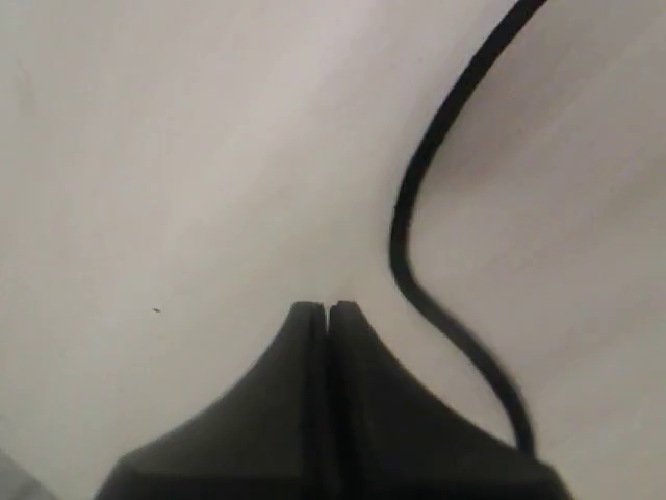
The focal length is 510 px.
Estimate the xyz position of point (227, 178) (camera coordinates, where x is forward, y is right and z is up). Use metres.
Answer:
(0.217, -0.044, 0.020)

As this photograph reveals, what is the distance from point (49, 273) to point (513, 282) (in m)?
0.23

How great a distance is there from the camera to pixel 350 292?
0.710 feet

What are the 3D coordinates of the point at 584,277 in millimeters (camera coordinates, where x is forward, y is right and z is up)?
(183, 90, -18)

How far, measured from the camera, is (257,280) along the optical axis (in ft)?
0.76

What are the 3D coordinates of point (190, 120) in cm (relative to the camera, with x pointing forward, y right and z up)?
(21.3, -5.8, 4.4)

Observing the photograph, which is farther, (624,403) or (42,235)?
(42,235)

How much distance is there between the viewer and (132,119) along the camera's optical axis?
222 mm

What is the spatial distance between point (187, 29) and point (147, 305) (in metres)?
0.14

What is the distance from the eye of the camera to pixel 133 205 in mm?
238

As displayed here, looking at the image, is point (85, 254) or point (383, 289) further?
point (85, 254)

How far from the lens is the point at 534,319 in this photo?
0.19m

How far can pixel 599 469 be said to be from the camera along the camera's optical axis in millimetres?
208

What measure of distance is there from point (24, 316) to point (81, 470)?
0.11 meters

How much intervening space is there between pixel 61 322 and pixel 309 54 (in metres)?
0.20

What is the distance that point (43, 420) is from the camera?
32.1cm

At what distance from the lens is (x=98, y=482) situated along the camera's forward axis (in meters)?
0.33

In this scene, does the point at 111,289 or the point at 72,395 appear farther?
the point at 72,395

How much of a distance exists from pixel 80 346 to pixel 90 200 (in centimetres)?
9.1

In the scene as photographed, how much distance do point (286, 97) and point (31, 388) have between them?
25.0 centimetres

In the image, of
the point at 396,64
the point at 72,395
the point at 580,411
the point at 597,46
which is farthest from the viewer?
the point at 72,395

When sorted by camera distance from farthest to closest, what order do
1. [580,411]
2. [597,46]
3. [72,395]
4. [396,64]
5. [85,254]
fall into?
[72,395] > [85,254] > [580,411] > [396,64] > [597,46]

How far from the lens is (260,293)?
23.2 cm
